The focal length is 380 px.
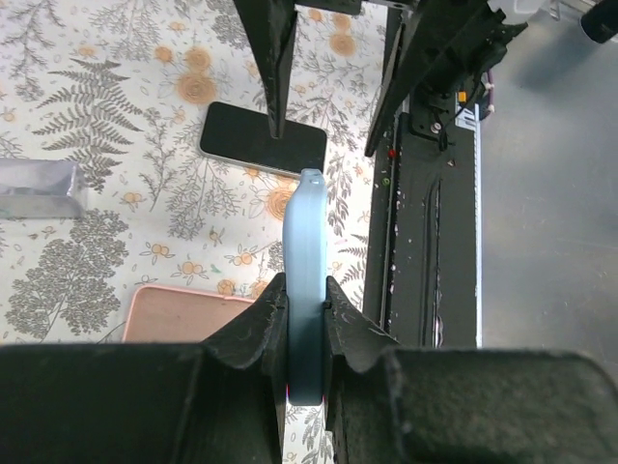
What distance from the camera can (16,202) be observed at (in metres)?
0.324

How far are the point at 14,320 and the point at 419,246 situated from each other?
430 millimetres

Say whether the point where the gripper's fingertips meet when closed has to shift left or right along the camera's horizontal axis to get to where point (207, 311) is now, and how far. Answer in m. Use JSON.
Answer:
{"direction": "left", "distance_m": 0.101}

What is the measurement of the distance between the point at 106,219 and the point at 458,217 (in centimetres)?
42.1

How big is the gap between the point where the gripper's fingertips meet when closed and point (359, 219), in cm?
31.9

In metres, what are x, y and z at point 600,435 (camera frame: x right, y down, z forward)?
(0.023, 0.016, 0.030)

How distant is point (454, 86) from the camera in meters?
0.519

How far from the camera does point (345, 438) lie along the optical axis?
6.7cm

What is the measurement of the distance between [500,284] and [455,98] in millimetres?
272

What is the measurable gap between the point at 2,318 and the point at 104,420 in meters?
0.395

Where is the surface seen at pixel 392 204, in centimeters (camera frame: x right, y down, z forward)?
(10.5, -4.0, 48.1)

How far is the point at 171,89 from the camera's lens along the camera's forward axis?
17.00 inches

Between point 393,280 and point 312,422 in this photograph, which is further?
point 393,280

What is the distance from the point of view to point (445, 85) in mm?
520

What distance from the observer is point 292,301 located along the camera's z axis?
11.3 centimetres

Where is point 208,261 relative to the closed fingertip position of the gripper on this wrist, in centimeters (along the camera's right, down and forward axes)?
(-10.5, 0.8, 24.4)

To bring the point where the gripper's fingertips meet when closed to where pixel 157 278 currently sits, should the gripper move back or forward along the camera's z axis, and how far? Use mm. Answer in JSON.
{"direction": "forward", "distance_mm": 225}

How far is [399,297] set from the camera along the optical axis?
44.8cm

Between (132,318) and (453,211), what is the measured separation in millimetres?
403

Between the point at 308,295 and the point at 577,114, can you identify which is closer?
the point at 308,295

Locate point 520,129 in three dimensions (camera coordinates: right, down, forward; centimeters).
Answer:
(33.1, -16.7, 58.7)

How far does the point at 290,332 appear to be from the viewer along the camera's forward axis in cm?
11.3

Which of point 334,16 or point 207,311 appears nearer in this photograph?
point 207,311

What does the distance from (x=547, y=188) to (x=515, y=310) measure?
0.685 ft

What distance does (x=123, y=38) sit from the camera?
430 mm

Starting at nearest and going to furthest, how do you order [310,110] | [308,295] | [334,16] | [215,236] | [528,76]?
[308,295] → [215,236] → [310,110] → [334,16] → [528,76]

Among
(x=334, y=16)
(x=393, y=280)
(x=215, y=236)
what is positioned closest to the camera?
(x=215, y=236)
